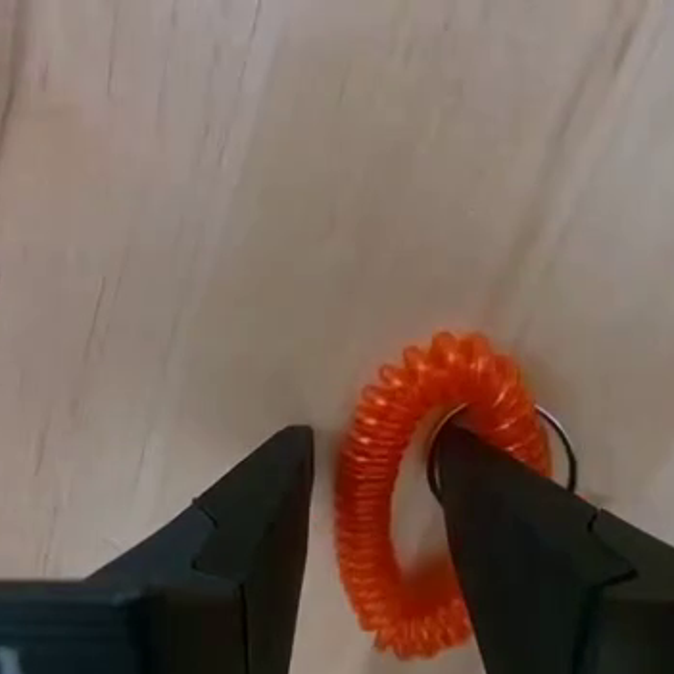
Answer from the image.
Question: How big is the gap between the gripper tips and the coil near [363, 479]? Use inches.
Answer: 0.4 inches

